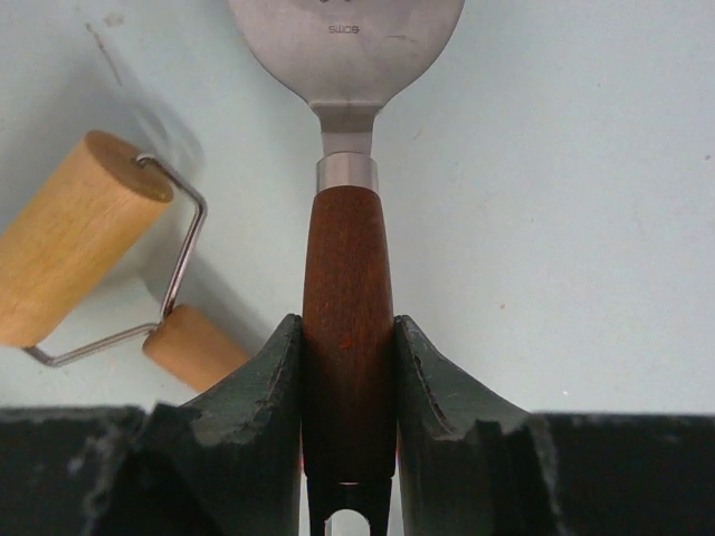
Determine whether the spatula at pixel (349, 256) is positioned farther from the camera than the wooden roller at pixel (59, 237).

no

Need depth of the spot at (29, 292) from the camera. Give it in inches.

7.4 in

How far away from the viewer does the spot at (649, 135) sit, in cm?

21.3 cm

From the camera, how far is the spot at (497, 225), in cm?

22.4 cm

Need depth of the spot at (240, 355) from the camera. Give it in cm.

22.2 cm

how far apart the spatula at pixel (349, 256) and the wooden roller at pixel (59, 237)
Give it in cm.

12.3 cm

